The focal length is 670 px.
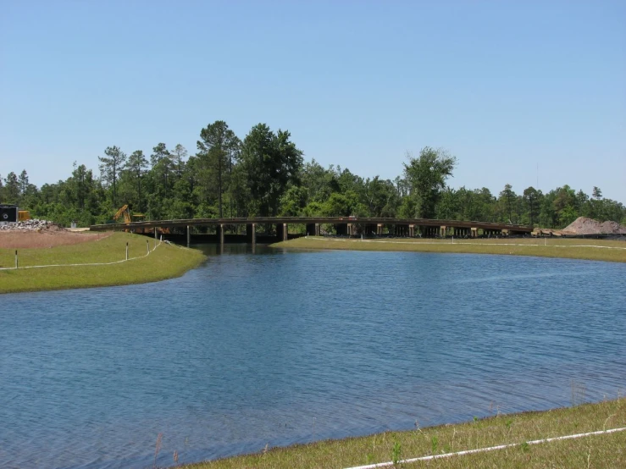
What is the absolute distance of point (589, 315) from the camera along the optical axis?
47812 mm

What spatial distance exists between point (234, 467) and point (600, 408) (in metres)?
12.4

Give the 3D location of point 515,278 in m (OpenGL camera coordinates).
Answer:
(22.86, -5.02, -75.25)

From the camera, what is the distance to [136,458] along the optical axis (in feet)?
66.7

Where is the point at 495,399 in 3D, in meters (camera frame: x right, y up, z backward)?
(7.14, -6.43, -26.02)

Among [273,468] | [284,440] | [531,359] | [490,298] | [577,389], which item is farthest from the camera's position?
[490,298]

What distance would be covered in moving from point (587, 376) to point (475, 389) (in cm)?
576

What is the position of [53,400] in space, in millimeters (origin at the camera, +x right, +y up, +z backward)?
(-10415, -6654, -26781)

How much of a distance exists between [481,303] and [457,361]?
2279 centimetres

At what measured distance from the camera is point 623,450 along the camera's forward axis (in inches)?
623

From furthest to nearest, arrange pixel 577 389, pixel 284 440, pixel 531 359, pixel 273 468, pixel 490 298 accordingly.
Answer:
pixel 490 298 → pixel 531 359 → pixel 577 389 → pixel 284 440 → pixel 273 468

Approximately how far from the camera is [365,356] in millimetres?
34281

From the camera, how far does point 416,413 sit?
79.9 ft

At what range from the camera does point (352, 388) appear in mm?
27984

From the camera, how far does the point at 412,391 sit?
1081 inches

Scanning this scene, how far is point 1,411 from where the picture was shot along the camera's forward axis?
25312 millimetres

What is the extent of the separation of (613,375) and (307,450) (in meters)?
17.0

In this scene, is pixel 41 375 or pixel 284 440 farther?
pixel 41 375

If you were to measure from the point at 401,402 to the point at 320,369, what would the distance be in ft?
21.5

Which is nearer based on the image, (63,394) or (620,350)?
(63,394)

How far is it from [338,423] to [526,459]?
8.76 m

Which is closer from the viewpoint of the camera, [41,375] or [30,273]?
[41,375]

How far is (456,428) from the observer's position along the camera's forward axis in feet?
67.9
